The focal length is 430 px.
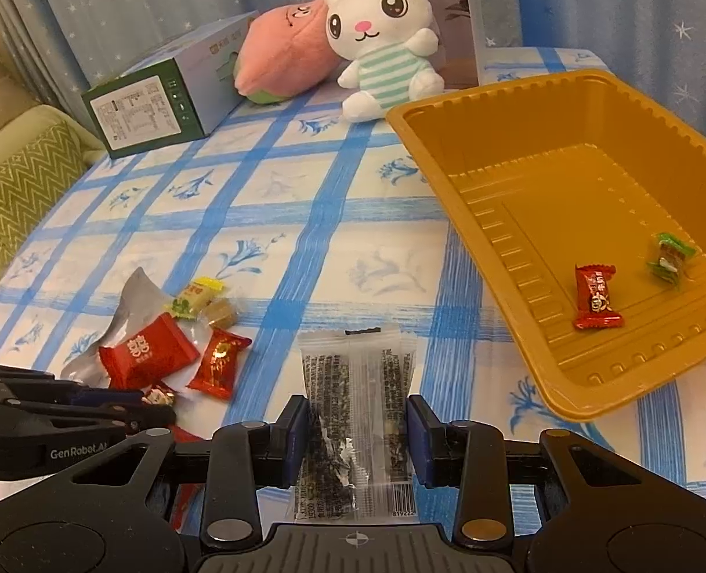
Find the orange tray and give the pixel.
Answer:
(474, 190)

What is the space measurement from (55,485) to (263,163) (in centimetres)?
43.2

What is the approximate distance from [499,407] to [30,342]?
42.9 centimetres

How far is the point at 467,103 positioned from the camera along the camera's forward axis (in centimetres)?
32.2

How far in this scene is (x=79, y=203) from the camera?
20.96 inches

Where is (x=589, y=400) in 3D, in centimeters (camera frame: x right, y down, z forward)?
(8.9, 4.3, 14.3)

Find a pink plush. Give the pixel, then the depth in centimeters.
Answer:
(288, 51), 50.2 centimeters

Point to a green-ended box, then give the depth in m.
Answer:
[149,109], 0.531 m

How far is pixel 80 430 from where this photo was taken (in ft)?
0.51

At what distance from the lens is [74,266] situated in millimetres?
420

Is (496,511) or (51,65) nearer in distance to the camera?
(496,511)

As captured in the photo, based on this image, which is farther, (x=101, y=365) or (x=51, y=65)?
(x=51, y=65)

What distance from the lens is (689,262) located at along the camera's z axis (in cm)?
23.8

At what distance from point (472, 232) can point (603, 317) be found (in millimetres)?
97

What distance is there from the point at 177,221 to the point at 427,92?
28.0 centimetres

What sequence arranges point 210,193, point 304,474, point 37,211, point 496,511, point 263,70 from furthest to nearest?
1. point 37,211
2. point 263,70
3. point 210,193
4. point 304,474
5. point 496,511

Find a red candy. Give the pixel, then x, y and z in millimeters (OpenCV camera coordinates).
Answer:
[597, 298], at (141, 6, 223)

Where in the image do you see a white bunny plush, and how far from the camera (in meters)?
(387,40), 0.394 meters

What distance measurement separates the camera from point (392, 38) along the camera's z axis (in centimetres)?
39.2

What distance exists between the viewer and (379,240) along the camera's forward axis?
0.33 metres

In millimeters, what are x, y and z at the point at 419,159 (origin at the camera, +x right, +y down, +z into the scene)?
(43, -82, 270)

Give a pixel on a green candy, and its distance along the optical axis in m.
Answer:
(669, 257), 0.227 m

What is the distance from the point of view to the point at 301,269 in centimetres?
32.6
